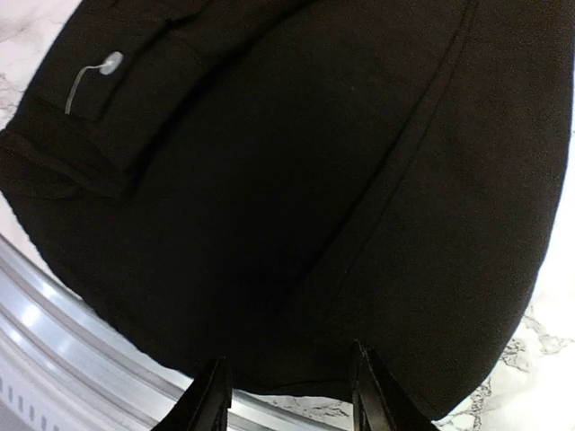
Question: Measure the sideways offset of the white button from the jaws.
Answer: Left 7.2cm

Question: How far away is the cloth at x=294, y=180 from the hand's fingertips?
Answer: Around 6.8cm

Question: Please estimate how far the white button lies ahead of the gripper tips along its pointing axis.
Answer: Around 6.6cm

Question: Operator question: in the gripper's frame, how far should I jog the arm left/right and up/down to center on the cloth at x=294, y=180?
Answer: Right 0.4cm, up 4.8cm

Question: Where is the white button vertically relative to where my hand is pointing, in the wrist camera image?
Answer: Up 10.0cm

